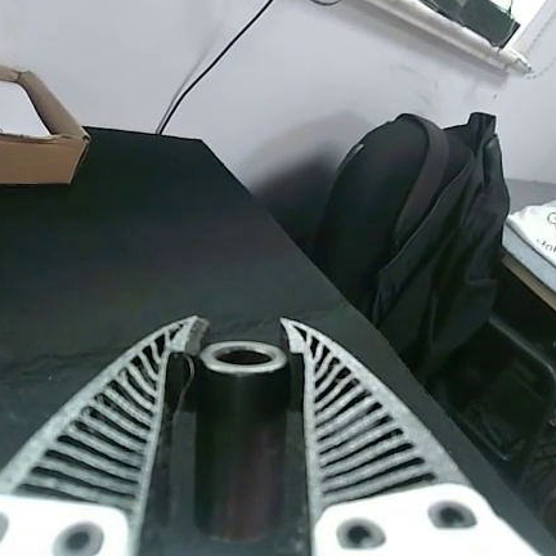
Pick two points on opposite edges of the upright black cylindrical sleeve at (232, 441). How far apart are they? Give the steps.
Physical size ≈ 1.8 cm
Edge pixels: (196, 439), (284, 444)
Apparent size = √((284 - 196)² + (444 - 439)²) = 88 px
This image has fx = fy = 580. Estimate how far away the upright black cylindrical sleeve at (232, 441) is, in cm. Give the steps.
Distance from the camera = focal length × physical size / apparent size = 580 × 1.8 / 88 = 11.9 cm
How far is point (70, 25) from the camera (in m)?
0.552
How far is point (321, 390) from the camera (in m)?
0.109
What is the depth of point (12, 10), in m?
0.510
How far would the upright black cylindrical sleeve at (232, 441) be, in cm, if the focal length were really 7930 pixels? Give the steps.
Distance from the camera = focal length × physical size / apparent size = 7930 × 1.8 / 88 = 162.2 cm
